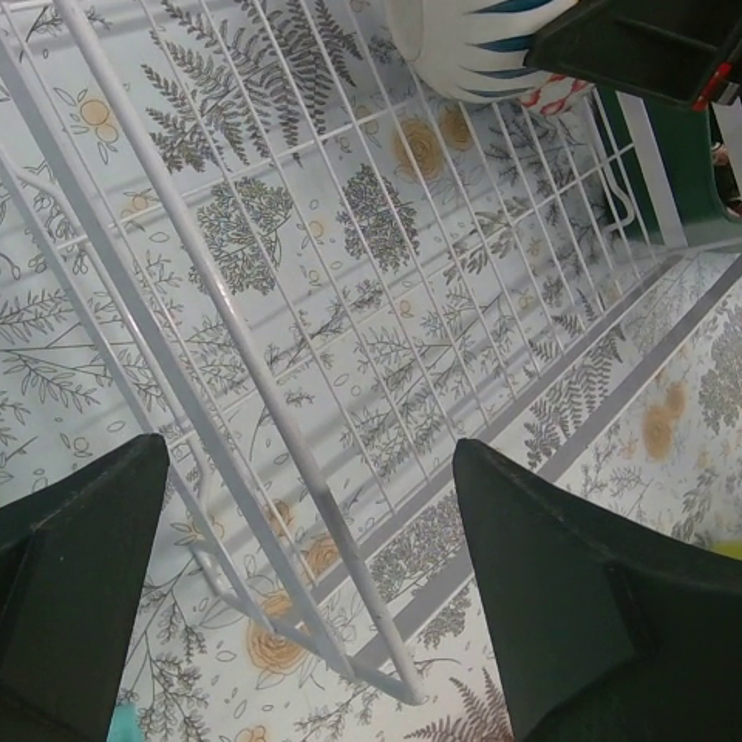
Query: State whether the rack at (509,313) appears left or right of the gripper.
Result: right
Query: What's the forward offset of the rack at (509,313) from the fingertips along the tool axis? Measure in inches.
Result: ~8.4 inches
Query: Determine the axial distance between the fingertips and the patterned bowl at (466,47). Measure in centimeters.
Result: ~17.8 centimeters
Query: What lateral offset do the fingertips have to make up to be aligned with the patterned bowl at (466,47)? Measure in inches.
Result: right 2.4 inches
